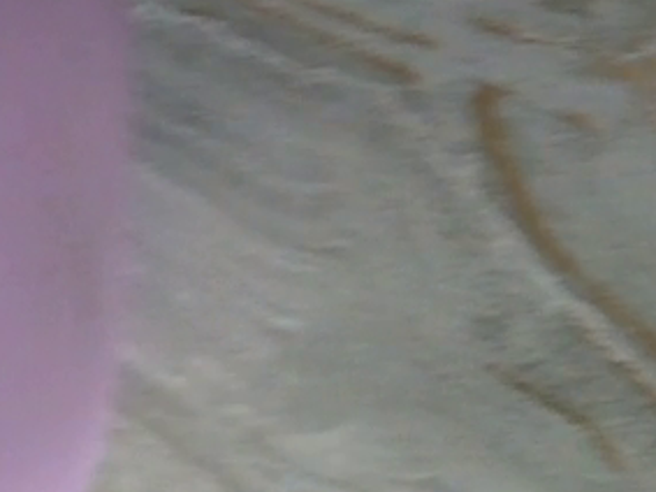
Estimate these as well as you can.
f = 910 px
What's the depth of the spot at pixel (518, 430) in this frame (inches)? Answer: 3.9 inches.
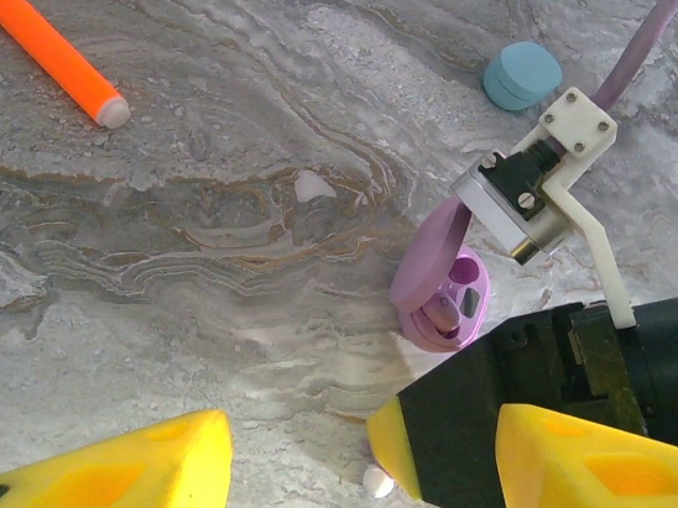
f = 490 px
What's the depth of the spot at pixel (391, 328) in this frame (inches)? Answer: 9.2 inches.
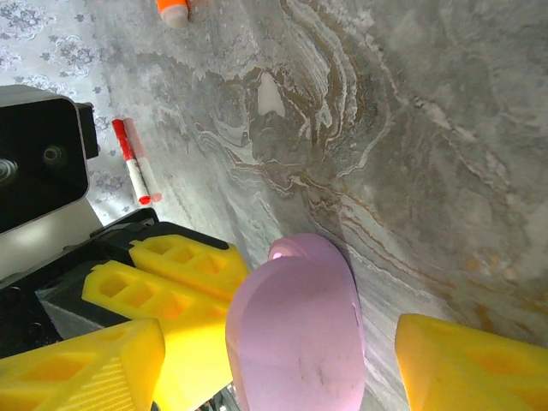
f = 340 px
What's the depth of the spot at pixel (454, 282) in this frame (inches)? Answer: 3.4 inches.
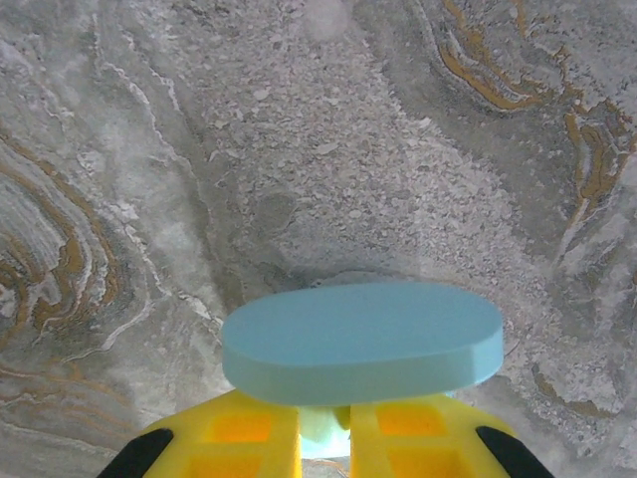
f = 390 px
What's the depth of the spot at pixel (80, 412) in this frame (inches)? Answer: 4.5 inches.
